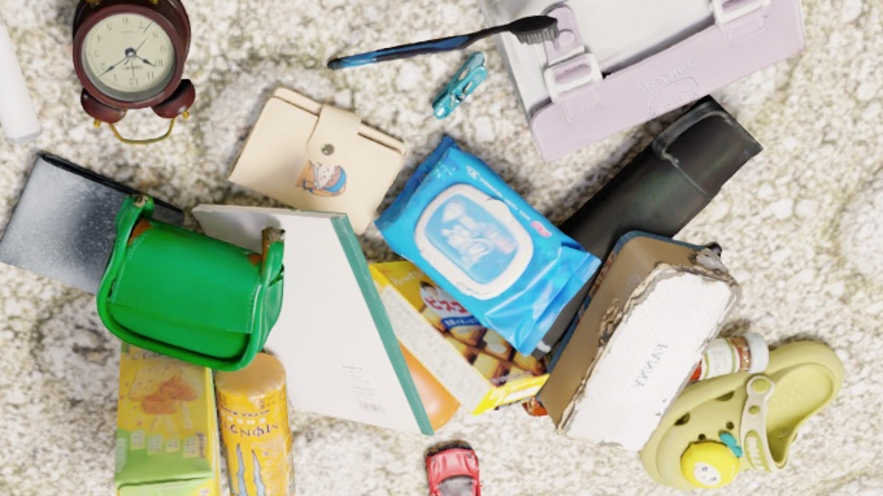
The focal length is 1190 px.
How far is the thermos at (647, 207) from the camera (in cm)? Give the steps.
Edges: (533, 353), (756, 140)
Physical span across the line of sight: about 23.6 cm
Apparent span = sqrt((756 - 533)^2 + (353 - 140)^2) = 308 px
Distance from the camera = focal length * physical span / apparent span = 1190 * 23.6 / 308 = 91.2 cm
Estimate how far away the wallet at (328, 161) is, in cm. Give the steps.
Edges: (250, 130), (390, 187)
Physical span across the line of sight: about 11.3 cm
Apparent span = sqrt((390 - 250)^2 + (187 - 130)^2) = 151 px
Distance from the camera = focal length * physical span / apparent span = 1190 * 11.3 / 151 = 89.1 cm
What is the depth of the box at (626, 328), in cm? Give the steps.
Edges: (691, 244), (573, 439)
Physical span across the line of sight: about 17.4 cm
Apparent span = sqrt((691 - 573)^2 + (439 - 244)^2) = 228 px
Distance from the camera = focal length * physical span / apparent span = 1190 * 17.4 / 228 = 90.8 cm
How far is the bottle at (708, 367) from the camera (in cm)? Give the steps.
Edges: (523, 403), (768, 353)
Physical span across the line of sight: about 20.9 cm
Apparent span = sqrt((768 - 523)^2 + (403 - 353)^2) = 250 px
Distance from the camera = focal length * physical span / apparent span = 1190 * 20.9 / 250 = 99.5 cm
